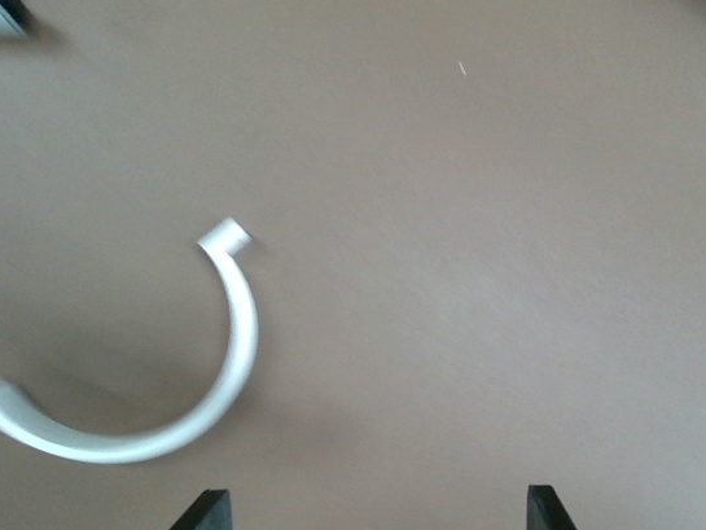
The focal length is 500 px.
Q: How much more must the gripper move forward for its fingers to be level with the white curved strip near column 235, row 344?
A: 16 centimeters
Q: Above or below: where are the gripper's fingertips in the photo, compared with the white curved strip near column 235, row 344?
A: Below
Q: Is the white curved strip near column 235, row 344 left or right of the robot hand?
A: Left
